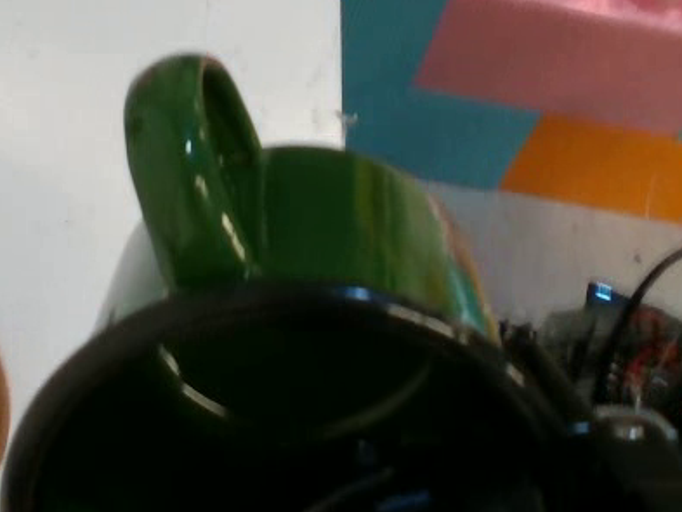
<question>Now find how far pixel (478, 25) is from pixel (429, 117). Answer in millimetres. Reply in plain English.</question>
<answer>I get 154 mm.</answer>
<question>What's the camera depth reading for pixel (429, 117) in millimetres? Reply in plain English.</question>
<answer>Somewhere near 1146 mm.</answer>
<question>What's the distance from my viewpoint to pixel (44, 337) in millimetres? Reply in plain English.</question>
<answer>Maybe 458 mm.</answer>
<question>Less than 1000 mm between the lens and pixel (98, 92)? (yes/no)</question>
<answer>yes</answer>
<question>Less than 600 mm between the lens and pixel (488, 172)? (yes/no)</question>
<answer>no</answer>
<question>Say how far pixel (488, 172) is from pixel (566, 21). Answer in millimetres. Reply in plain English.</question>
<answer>I'd say 263 mm.</answer>
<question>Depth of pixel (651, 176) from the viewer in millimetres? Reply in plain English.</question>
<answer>Close to 1220 mm.</answer>
